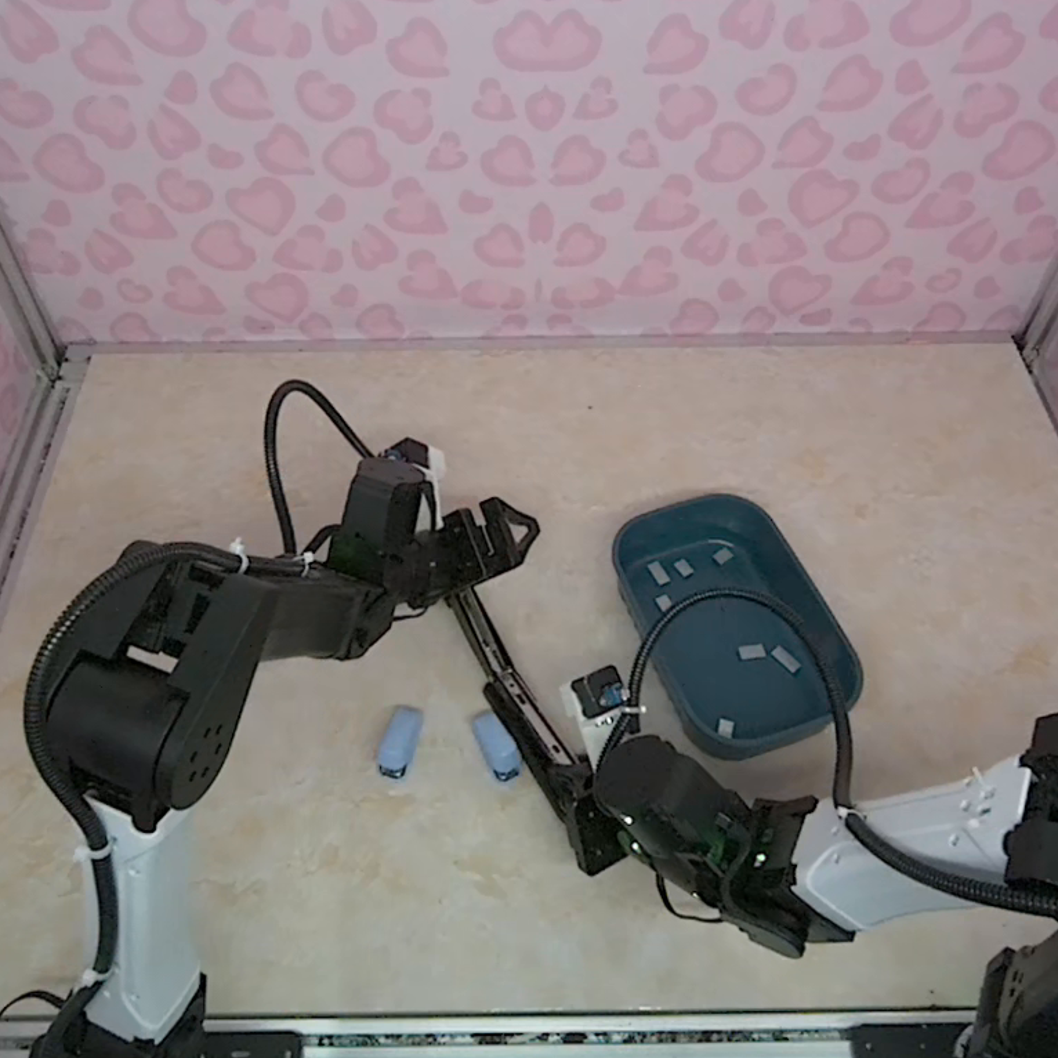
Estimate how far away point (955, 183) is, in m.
1.10
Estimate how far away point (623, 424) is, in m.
1.16
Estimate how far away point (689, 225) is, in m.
1.14
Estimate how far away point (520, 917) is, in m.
0.83
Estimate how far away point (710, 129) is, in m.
1.06
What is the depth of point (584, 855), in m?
0.78
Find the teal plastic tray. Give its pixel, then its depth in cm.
(732, 669), 96.0 cm
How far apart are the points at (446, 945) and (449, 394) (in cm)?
58.6
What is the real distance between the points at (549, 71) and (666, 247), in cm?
25.9
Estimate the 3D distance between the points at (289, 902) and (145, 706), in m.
0.38
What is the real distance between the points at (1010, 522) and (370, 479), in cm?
68.6
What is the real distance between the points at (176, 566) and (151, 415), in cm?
63.1
